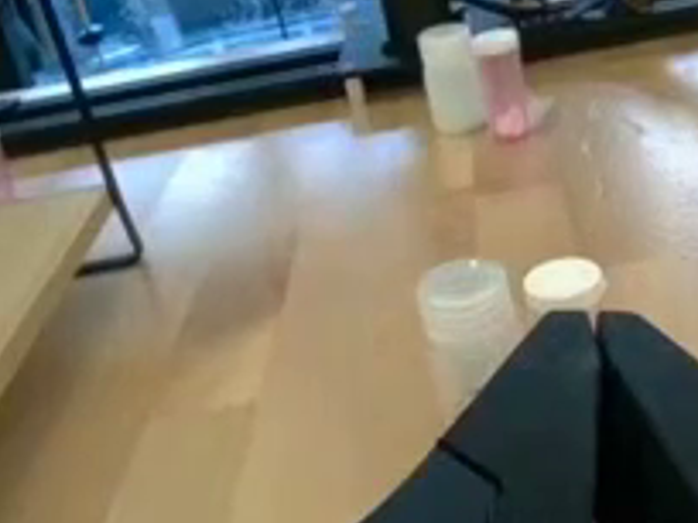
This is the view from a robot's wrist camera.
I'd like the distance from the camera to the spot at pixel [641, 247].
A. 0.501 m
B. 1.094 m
A.
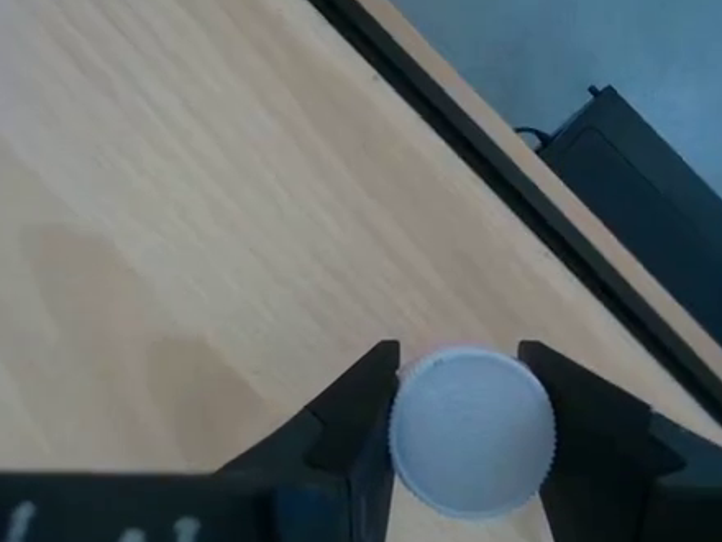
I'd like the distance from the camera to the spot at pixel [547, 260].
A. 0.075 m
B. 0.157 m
B.
